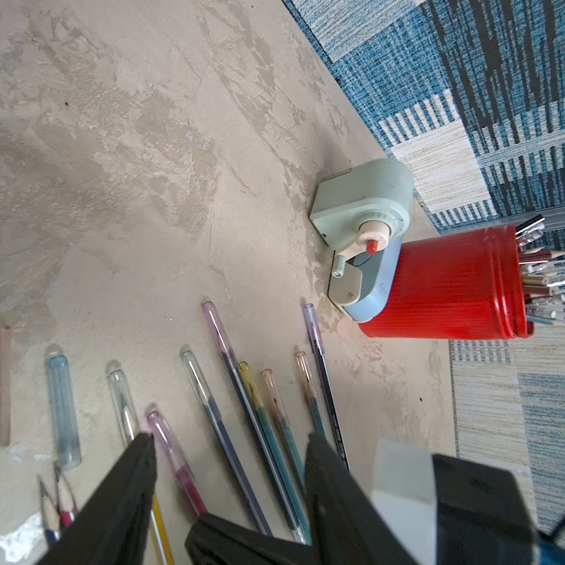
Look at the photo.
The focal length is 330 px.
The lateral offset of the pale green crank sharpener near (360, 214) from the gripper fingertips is 5 in to the right.
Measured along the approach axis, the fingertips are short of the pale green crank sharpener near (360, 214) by 9 in.
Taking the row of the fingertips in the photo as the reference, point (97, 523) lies below it.
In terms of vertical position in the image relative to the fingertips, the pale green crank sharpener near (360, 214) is further up.
